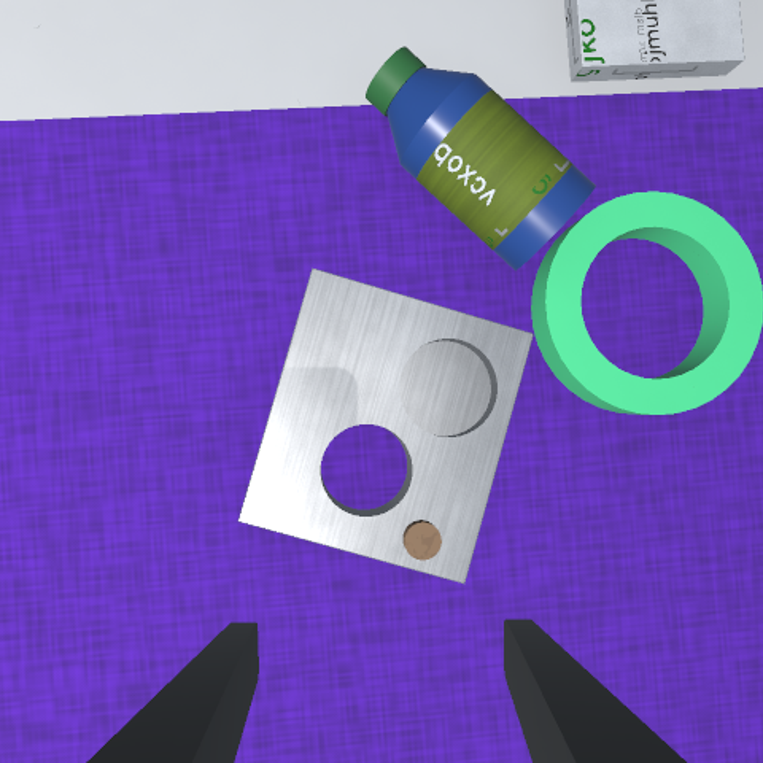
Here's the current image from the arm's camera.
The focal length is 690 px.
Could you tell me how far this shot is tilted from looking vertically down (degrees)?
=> 5
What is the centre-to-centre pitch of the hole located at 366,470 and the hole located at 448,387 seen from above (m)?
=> 0.06
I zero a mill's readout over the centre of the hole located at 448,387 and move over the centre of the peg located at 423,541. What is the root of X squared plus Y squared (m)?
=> 0.07
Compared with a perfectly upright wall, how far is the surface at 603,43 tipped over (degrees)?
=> 90
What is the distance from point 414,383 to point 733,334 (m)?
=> 0.16
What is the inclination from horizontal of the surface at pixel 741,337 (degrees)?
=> 0
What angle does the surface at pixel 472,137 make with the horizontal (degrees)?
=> 12
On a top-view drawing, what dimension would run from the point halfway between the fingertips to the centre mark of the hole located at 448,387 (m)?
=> 0.07
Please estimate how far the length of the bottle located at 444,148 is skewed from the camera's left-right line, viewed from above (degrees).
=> 42
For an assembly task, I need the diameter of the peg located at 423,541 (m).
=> 0.02
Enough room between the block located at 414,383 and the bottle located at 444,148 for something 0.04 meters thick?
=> No
